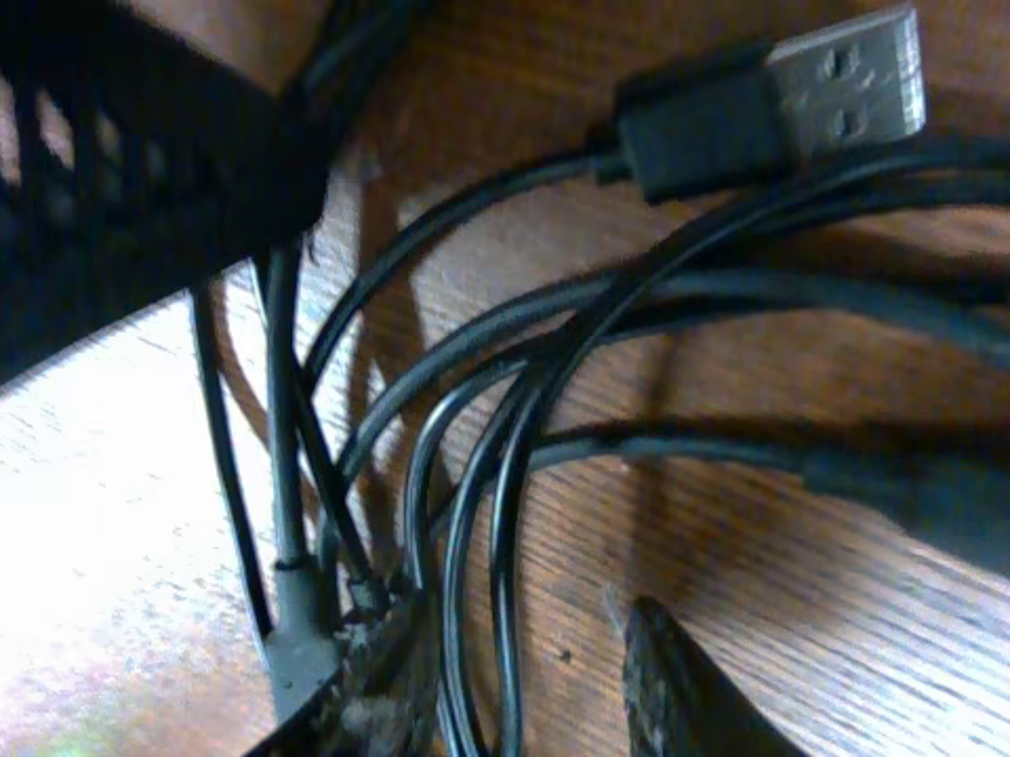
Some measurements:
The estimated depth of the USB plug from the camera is 7 cm.
